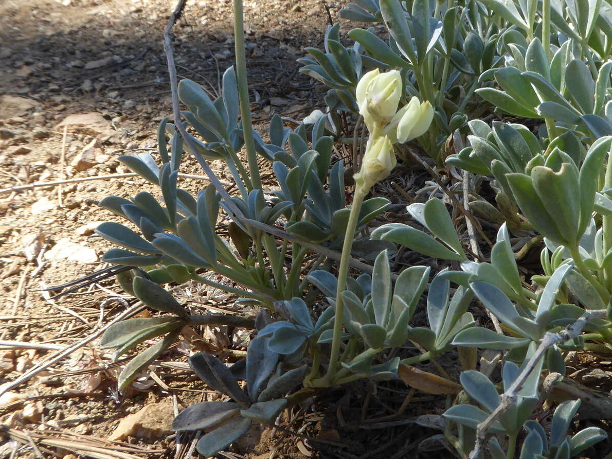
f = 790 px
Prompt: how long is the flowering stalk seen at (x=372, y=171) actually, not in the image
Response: 0.092 meters

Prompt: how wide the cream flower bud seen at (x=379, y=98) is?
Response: 0.013 meters

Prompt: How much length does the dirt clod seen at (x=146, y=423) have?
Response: 0.026 meters

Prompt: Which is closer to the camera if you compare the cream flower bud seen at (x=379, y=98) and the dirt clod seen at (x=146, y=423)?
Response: The cream flower bud

